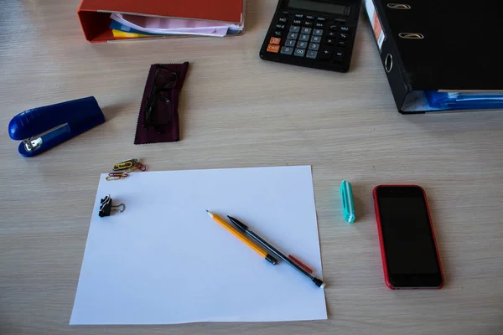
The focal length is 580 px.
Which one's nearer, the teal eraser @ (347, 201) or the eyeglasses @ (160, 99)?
the teal eraser
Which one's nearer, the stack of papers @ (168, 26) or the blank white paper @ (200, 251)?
the blank white paper
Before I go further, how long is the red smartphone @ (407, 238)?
about 13.3 centimetres
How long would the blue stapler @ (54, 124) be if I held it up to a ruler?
about 13.4 centimetres
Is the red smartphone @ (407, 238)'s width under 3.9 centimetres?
no
